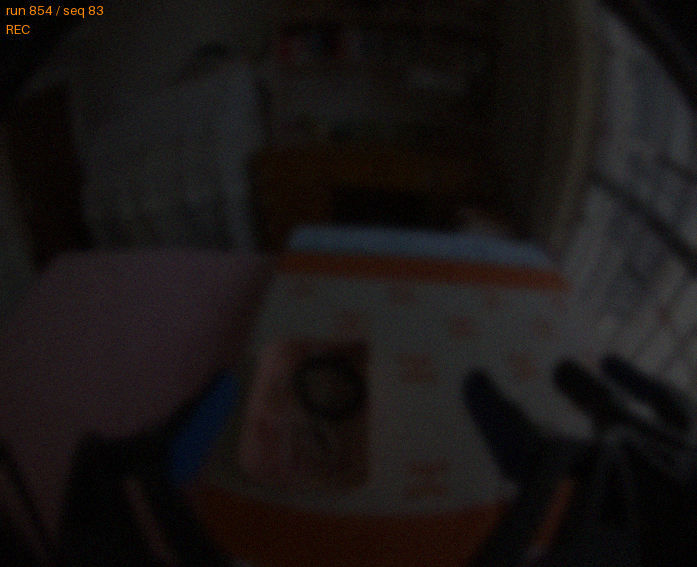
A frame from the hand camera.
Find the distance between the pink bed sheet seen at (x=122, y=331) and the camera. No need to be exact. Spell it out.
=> fifty-three centimetres
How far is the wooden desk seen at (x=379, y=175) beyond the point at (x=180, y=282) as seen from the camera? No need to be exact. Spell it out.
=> forty-three centimetres
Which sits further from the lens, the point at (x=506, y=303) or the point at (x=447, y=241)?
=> the point at (x=447, y=241)
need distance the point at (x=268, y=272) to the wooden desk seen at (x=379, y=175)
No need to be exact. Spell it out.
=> seventy-two centimetres
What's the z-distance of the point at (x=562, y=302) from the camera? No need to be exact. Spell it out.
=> forty-three centimetres
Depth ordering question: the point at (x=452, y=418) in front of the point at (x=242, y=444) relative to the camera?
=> no
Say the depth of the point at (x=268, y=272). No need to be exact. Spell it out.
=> seventy centimetres
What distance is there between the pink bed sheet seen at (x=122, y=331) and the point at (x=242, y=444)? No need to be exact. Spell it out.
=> fifty-nine centimetres
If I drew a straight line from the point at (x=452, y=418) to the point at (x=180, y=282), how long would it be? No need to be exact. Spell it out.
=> seventy-five centimetres
